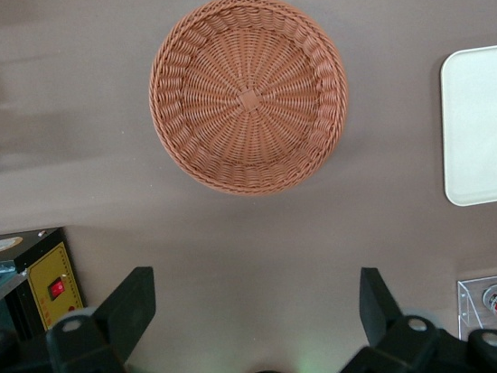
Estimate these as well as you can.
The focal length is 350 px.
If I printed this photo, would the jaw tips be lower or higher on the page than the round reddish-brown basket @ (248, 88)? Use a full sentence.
In the photo, the jaw tips appear lower than the round reddish-brown basket @ (248, 88).
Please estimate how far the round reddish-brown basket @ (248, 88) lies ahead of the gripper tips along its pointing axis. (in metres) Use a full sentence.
In the gripper's forward direction, the gap from the tips to the round reddish-brown basket @ (248, 88) measures 0.419 m.
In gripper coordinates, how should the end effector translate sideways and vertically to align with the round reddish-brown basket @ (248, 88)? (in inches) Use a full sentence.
The sideways and vertical offset from the gripper's axis to the round reddish-brown basket @ (248, 88) is 1.8 in to the left and 3.9 in up.
